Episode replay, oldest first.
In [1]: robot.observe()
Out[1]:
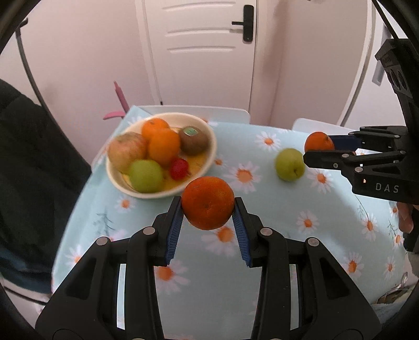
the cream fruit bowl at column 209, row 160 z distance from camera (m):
0.241
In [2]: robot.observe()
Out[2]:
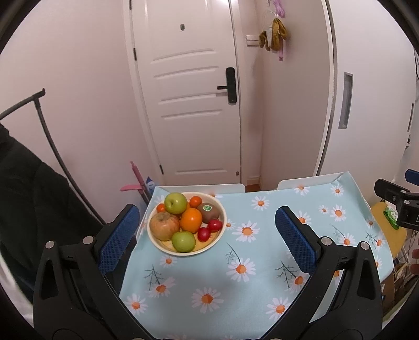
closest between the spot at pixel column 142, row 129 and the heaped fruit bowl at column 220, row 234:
heaped fruit bowl at column 220, row 234
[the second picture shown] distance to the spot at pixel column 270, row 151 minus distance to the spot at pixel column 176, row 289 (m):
0.867
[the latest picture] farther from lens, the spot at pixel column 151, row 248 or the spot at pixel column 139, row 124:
spot at pixel column 139, row 124
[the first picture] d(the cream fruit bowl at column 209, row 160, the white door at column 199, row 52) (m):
1.032
